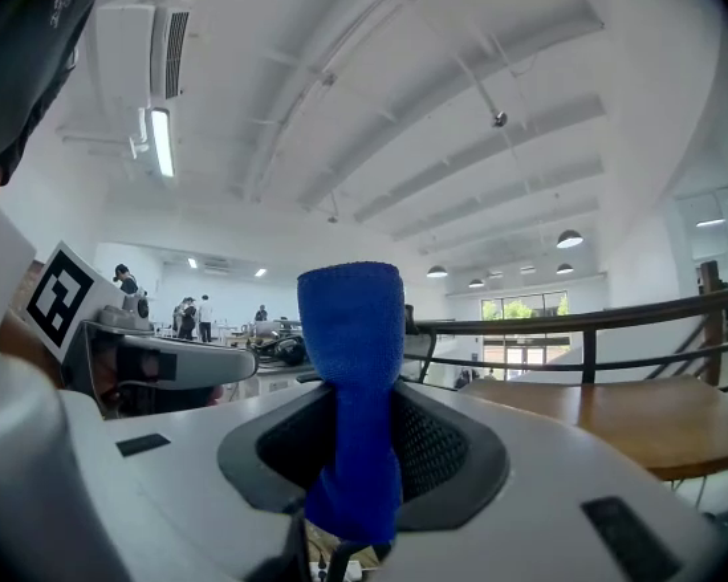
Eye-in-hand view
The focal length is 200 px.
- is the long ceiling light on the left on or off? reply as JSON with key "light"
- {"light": "on"}
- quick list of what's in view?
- A blue cloth item in a gripper, a black-and-white marker, a wooden table, a railing, ceiling lights, windows and a few people in the background.
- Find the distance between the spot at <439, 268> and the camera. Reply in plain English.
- The camera is separated from the spot at <439, 268> by 468 cm.
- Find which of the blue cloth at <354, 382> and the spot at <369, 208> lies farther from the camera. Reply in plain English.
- As for the blue cloth at <354, 382> and the spot at <369, 208>, the farther away is the spot at <369, 208>.
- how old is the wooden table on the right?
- Can't tell the table's age from a photo.
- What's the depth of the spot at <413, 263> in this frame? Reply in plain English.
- The distance between the lens and the spot at <413, 263> is 620 cm.
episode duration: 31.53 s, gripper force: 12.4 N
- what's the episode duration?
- The episode duration is 31.53 s.
